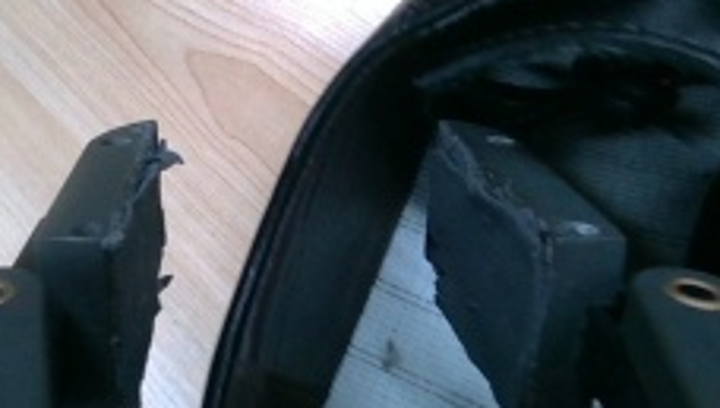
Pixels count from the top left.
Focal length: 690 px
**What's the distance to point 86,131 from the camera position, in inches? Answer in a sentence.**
From where the picture was taken, point 86,131 is about 8.7 inches away.

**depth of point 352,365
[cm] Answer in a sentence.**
The distance from the camera to point 352,365 is 18.0 centimetres.

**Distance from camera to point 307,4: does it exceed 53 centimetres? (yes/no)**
No

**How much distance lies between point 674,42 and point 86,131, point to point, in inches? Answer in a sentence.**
Point 674,42 and point 86,131 are 7.5 inches apart.

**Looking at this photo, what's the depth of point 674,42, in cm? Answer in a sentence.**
Point 674,42 appears at a camera distance of 7.8 centimetres.

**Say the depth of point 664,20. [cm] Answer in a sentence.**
From the lens, point 664,20 is about 7.8 centimetres away.

